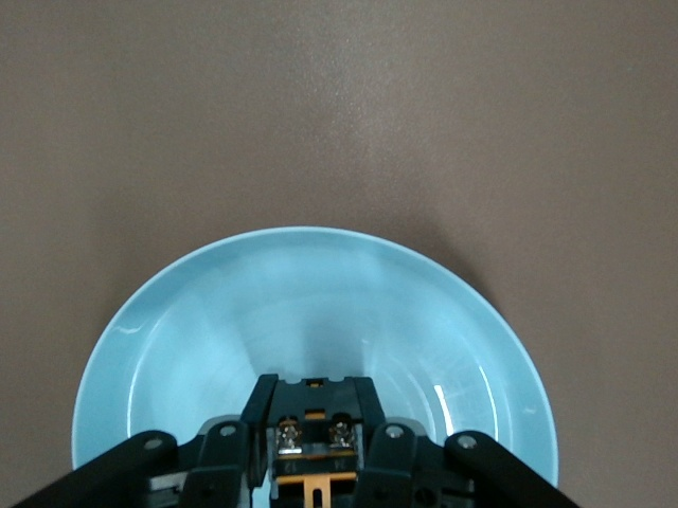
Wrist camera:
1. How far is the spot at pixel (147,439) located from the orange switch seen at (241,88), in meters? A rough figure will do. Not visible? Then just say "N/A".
N/A
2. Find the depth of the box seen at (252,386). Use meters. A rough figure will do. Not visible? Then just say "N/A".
N/A
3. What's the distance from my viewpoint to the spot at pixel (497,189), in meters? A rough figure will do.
0.16
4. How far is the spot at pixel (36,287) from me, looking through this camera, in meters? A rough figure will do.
0.17
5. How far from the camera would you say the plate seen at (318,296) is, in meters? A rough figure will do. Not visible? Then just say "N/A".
0.16
